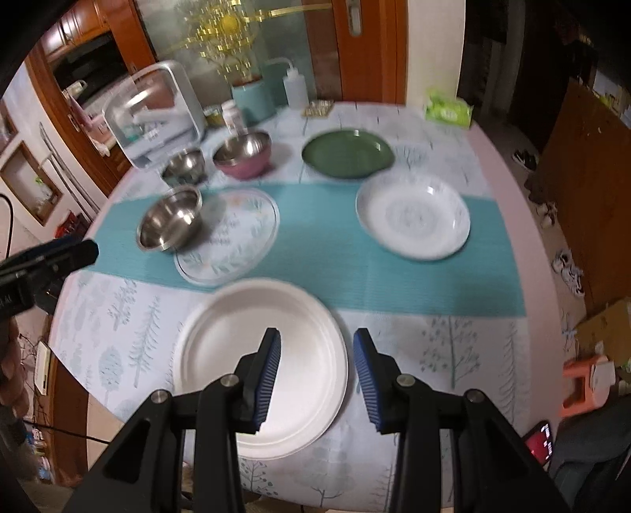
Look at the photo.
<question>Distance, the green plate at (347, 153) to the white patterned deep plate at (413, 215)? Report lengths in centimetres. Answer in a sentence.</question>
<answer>A string stretched from the green plate at (347, 153) to the white patterned deep plate at (413, 215) would measure 19.9 centimeters.</answer>
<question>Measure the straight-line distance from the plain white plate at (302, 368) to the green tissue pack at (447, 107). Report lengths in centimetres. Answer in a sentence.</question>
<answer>The vector from the plain white plate at (302, 368) to the green tissue pack at (447, 107) has a length of 68.6 centimeters.</answer>
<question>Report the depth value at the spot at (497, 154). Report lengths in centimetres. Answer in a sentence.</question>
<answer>Looking through the camera, the spot at (497, 154) is about 41.3 centimeters away.</answer>
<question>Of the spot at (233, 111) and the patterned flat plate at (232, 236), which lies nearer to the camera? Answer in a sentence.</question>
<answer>Between the patterned flat plate at (232, 236) and the spot at (233, 111), the nearer to the camera turns out to be the patterned flat plate at (232, 236).</answer>
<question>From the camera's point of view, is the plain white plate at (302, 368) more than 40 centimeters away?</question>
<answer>No</answer>
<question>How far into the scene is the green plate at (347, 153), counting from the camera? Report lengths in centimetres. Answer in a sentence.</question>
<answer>From the lens, the green plate at (347, 153) is about 44.0 centimeters away.</answer>
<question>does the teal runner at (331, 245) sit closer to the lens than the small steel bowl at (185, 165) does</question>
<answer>Yes</answer>
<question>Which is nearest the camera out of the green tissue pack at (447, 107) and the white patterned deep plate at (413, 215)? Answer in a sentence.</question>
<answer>Out of the green tissue pack at (447, 107) and the white patterned deep plate at (413, 215), closest to the camera is the white patterned deep plate.</answer>
